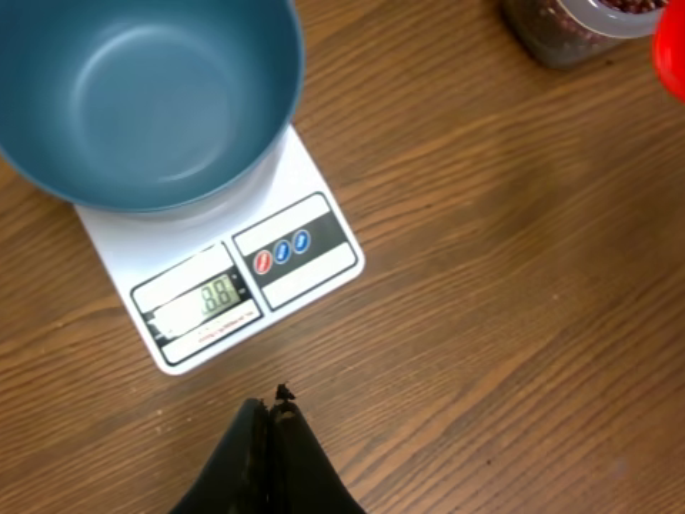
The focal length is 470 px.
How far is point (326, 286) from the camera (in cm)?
30.7
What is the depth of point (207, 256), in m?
0.298
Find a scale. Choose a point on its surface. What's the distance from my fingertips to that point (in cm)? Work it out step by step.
Where the fingertips would meet: pixel (269, 422), depth: about 9.5 cm
Scale: pixel (220, 263), depth: about 29.9 cm
Forward = object depth - fingertip depth = 29.9 - 9.5 = 20.4 cm
Right of the fingertips: about -3.4 cm
Down from the fingertips: about -3.0 cm
Distance = sqrt(forward^2 + right^2 + down^2) = sqrt(20.4^2 + (-3.4)^2 + (-3.0)^2) = 20.9 cm
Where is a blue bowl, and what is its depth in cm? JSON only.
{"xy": [137, 92], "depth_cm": 29.4}
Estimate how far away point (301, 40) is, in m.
0.236
